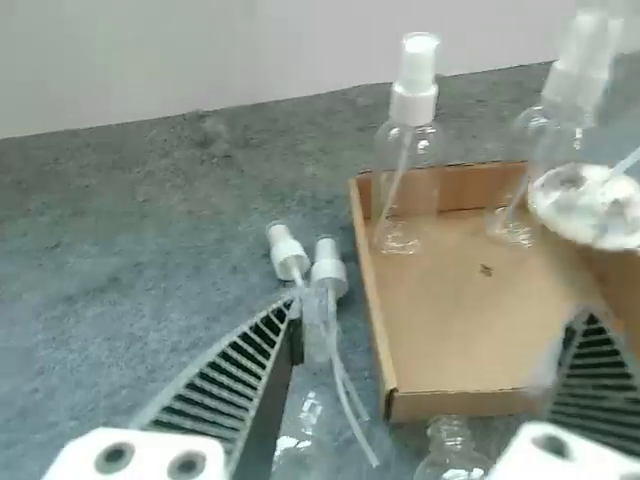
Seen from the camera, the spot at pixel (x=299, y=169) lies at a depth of 37.0 centimetres.
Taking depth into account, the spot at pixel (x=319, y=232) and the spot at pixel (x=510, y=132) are 19.7 centimetres apart.
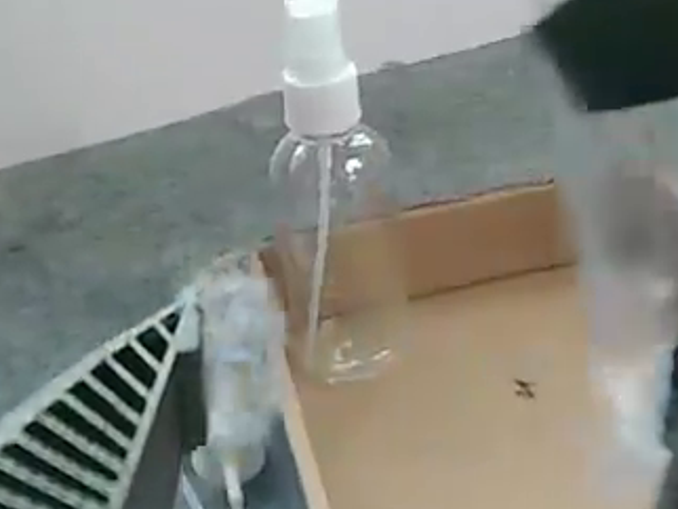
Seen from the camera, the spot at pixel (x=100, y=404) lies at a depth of 11.1 centimetres.
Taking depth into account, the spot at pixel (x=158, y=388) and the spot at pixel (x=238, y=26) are 39.1 centimetres apart.
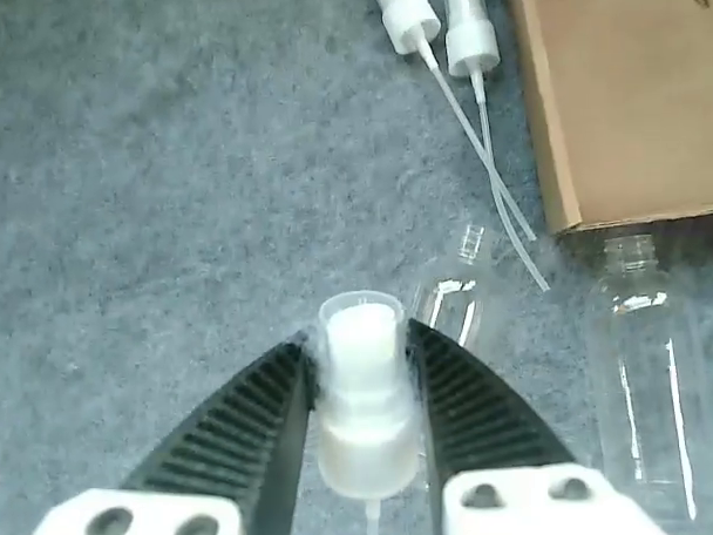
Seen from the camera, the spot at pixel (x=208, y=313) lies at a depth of 26.7 centimetres.
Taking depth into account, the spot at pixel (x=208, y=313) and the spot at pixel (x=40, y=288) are 9.5 centimetres apart.
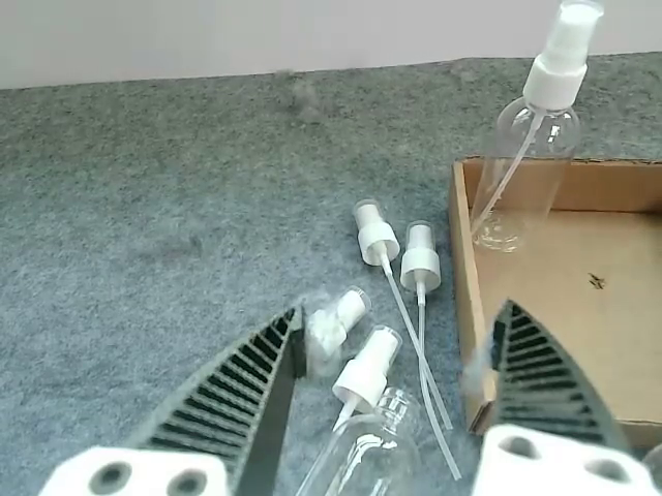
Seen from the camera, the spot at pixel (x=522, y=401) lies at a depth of 9.6 centimetres.
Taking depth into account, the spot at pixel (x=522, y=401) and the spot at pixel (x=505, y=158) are 17.2 centimetres apart.
